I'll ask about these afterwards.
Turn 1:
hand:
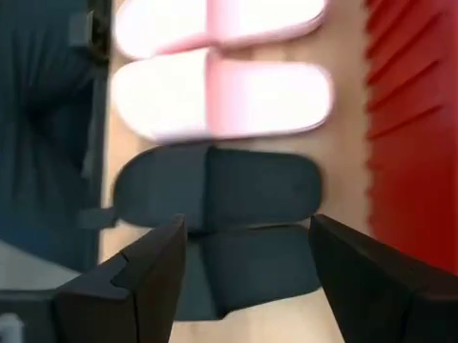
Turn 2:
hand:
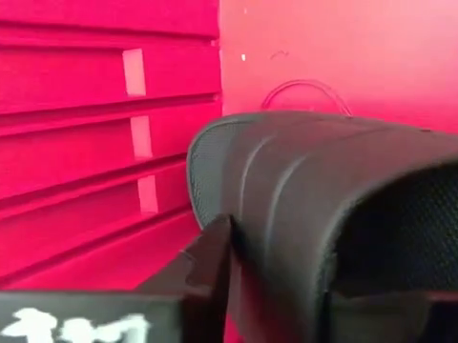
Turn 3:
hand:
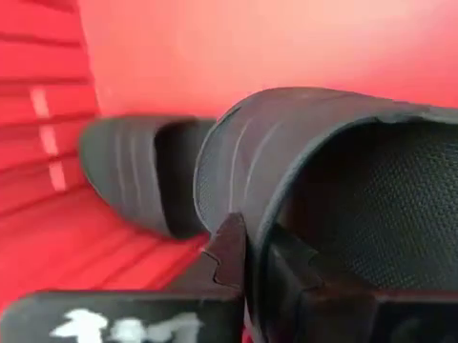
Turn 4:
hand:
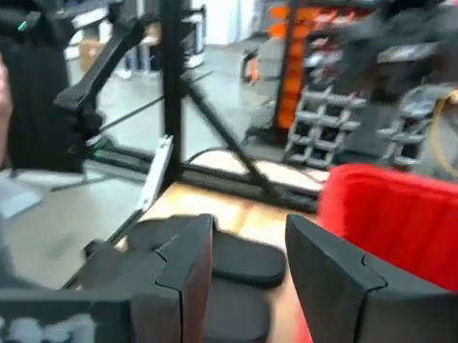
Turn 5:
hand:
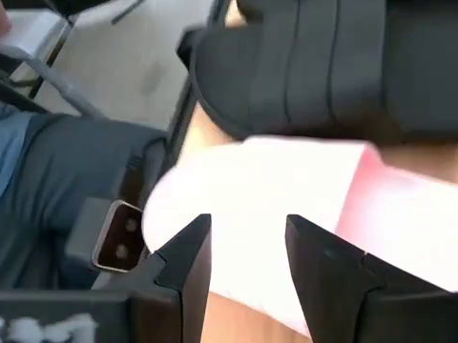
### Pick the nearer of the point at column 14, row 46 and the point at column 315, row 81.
The point at column 315, row 81

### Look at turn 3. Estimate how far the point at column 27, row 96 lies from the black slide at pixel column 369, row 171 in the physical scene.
9.9 inches

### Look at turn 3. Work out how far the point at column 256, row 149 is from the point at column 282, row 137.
0.6 inches

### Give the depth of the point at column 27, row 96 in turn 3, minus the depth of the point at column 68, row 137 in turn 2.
4.8 inches

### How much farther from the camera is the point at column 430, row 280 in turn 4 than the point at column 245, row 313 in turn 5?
7.6 inches

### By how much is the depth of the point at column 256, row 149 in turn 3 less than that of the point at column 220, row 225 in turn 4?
17.3 inches

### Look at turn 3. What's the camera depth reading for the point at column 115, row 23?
10.3 inches

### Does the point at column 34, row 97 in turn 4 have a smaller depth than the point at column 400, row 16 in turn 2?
No

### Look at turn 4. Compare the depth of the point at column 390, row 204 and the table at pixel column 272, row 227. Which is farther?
The table at pixel column 272, row 227

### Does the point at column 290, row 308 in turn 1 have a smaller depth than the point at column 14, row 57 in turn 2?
No

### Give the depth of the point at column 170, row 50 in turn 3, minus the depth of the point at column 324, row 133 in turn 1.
-3.5 inches

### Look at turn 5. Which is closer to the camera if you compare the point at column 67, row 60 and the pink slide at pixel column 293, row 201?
The pink slide at pixel column 293, row 201

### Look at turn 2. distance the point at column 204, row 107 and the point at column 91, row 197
2.8 inches

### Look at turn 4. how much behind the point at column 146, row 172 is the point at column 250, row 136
85.0 inches

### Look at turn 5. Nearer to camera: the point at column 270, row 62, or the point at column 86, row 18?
The point at column 270, row 62

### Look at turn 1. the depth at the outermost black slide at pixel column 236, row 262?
12.5 inches

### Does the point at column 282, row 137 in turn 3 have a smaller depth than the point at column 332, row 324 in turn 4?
No

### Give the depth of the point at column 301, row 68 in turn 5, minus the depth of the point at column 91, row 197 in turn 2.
1.9 inches

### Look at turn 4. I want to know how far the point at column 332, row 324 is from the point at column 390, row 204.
12.7 inches

